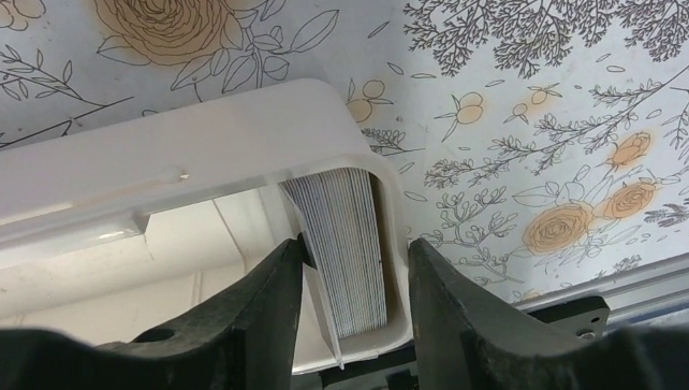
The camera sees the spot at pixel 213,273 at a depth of 21.6 centimetres.
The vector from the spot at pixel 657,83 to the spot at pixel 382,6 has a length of 13.1 centimetres.
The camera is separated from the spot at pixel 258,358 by 8.2 centimetres.
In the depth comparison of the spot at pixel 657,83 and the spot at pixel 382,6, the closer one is the spot at pixel 382,6.
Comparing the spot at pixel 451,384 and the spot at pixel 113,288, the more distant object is the spot at pixel 113,288.
